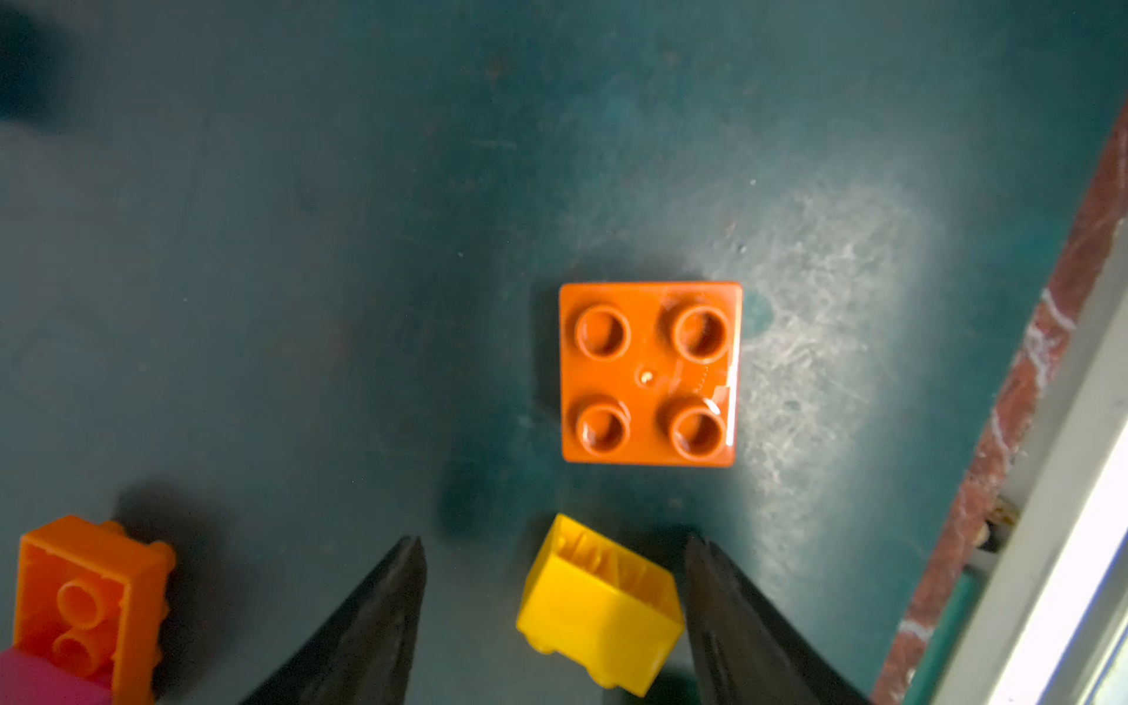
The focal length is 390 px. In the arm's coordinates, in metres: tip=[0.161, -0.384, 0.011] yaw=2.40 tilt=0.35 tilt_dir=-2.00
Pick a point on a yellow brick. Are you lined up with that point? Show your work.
Yellow brick: at (600, 609)
Going straight down, the gripper lands at: (558, 565)
Error right in the picture: about 0.010 m
Error up in the picture: about 0.002 m
Picture right, in the arm's axes = (cos(yaw), sin(yaw)) = (cos(2.40), sin(2.40)) = (-0.737, 0.675)
Picture up, in the arm's axes = (-sin(yaw), cos(yaw)) = (-0.675, -0.737)
Move = error right * picture right + error up * picture up = 0.010 * (-0.737, 0.675) + 0.002 * (-0.675, -0.737) = (-0.009, 0.005) m
Target = tip + move = (0.161, -0.384) + (-0.009, 0.005) = (0.152, -0.379) m
Length of the move = sqrt((-0.009)^2 + 0.005^2) = 0.010 m
Lined up (within 0.02 m)? 0.010 < 0.02, so yes
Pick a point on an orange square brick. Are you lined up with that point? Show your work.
Orange square brick: at (650, 374)
Going straight down, the gripper lands at: (558, 565)
Error right in the picture: about 0.018 m
Error up in the picture: about 0.048 m
Picture right, in the arm's axes = (cos(yaw), sin(yaw)) = (cos(2.40), sin(2.40)) = (-0.737, 0.675)
Picture up, in the arm's axes = (-sin(yaw), cos(yaw)) = (-0.675, -0.737)
Move = error right * picture right + error up * picture up = 0.018 * (-0.737, 0.675) + 0.048 * (-0.675, -0.737) = (-0.046, -0.023) m
Target = tip + move = (0.161, -0.384) + (-0.046, -0.023) = (0.115, -0.407) m
Length of the move = sqrt((-0.046)^2 + (-0.023)^2) = 0.051 m
Lined up (within 0.02 m)? 0.051 >= 0.02, so no
